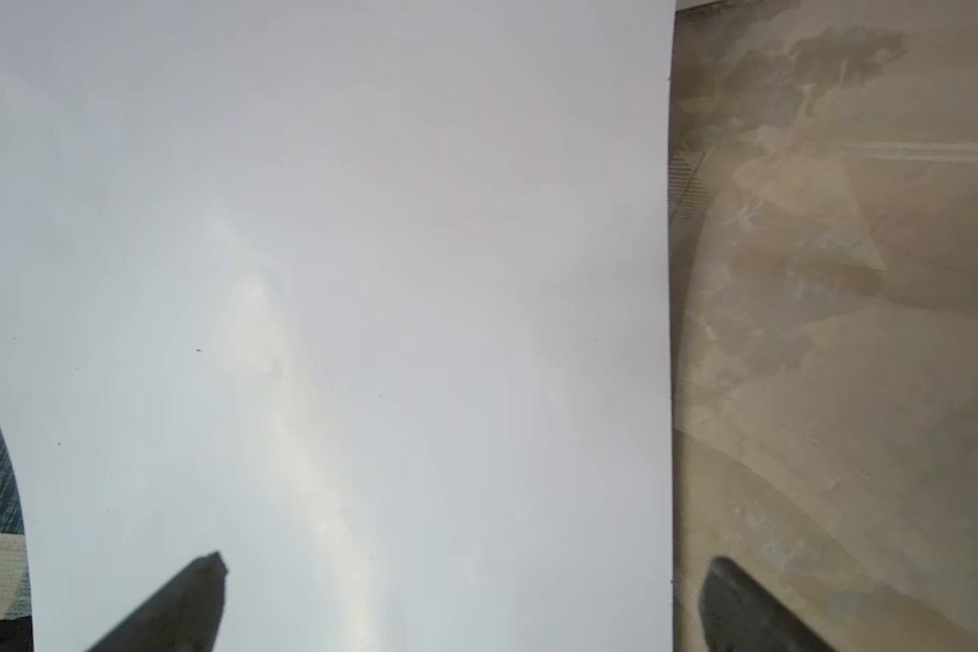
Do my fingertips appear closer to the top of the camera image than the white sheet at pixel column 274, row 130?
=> no
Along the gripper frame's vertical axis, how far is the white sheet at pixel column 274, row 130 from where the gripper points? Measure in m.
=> up by 0.061 m
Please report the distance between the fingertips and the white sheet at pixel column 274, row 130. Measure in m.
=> 0.164 m
